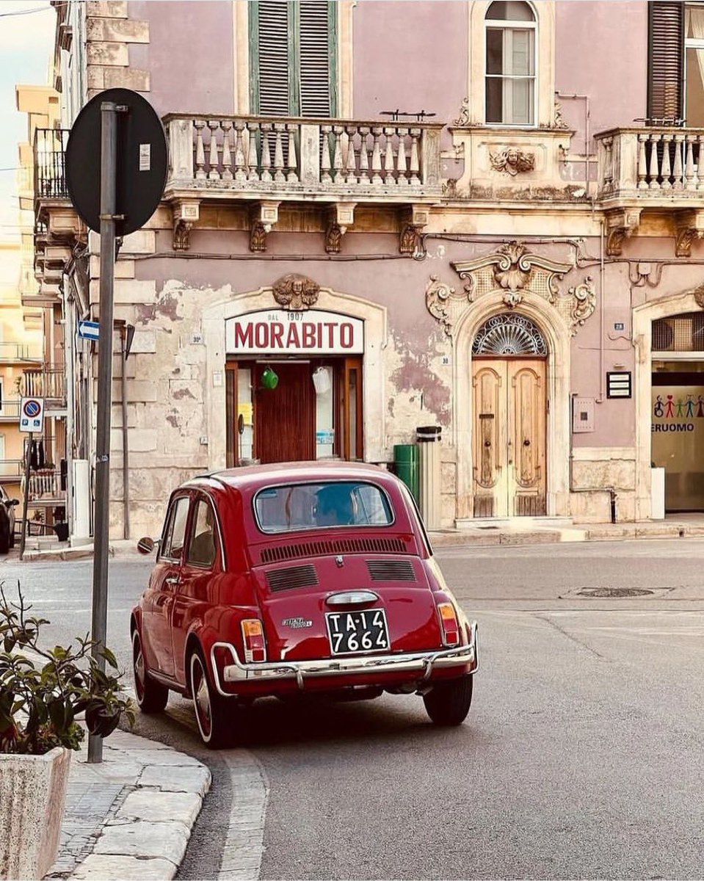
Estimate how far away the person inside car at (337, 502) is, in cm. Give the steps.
Opposite edges: (334, 484), (334, 525)
Physical size ≈ 25.0 cm
Size in pixels = 525 - 484 = 41 px
Focal length ≈ 1660 px
Depth = focal length * physical size / size in pixels = 1660 * 25.0 / 41 = 1012.2 cm
